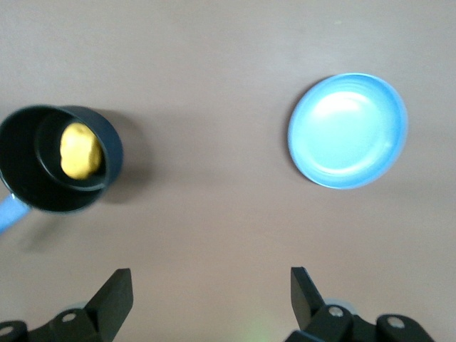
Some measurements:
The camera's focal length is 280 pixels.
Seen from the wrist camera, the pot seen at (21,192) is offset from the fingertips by 31.3 cm to the left.
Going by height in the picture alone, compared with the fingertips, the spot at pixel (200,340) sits lower.
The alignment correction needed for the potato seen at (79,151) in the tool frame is 23.0 cm to the left and 6.0 cm up.
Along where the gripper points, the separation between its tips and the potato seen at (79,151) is 29.1 cm.
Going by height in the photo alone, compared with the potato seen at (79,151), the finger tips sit lower.
